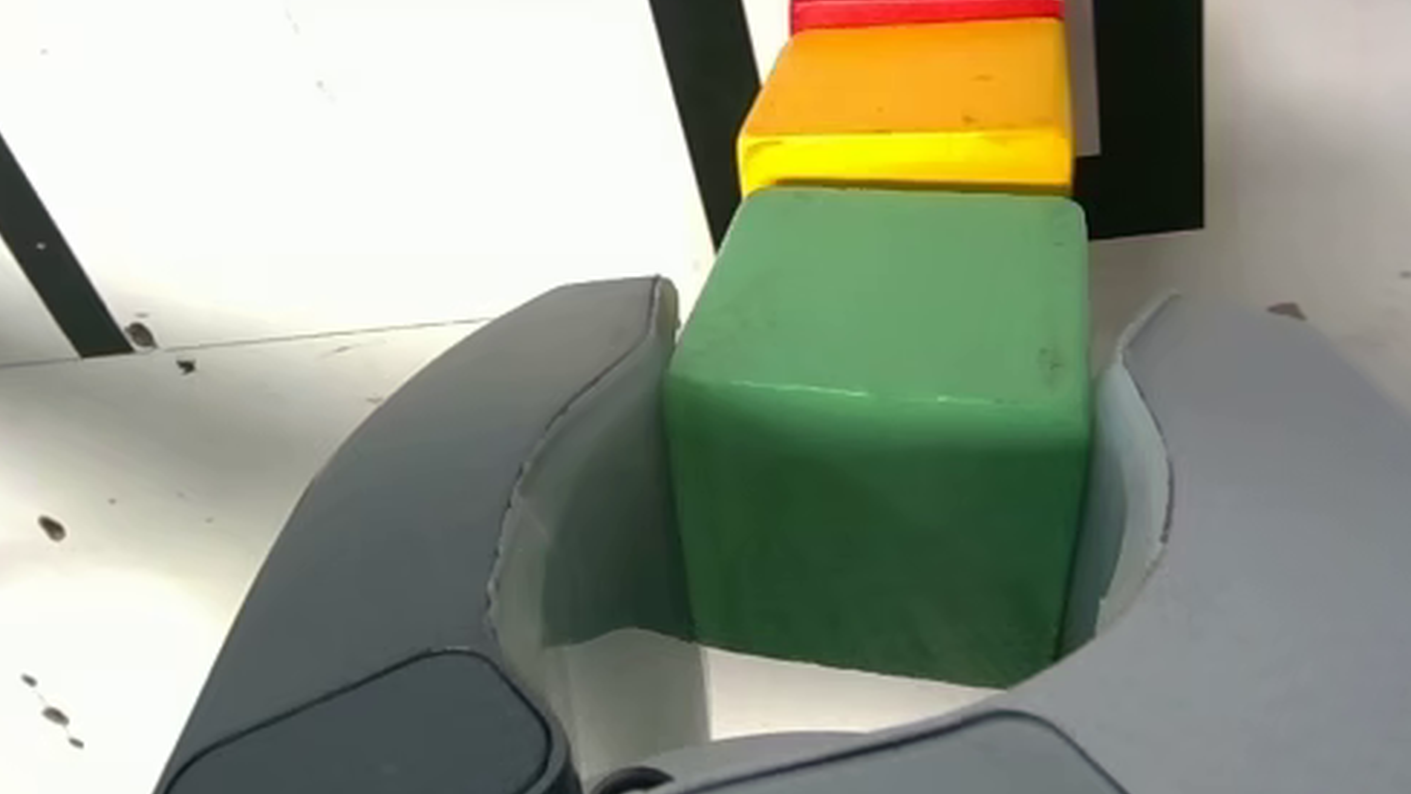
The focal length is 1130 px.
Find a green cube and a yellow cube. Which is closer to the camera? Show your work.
Green cube: pixel (878, 371), depth ≈ 10.5 cm
Yellow cube: pixel (956, 105), depth ≈ 14.1 cm
Compare the depths: 10.5 < 14.1
Answer: green cube
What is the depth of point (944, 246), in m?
0.121
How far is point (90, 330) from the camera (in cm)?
30.6
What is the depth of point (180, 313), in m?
0.294
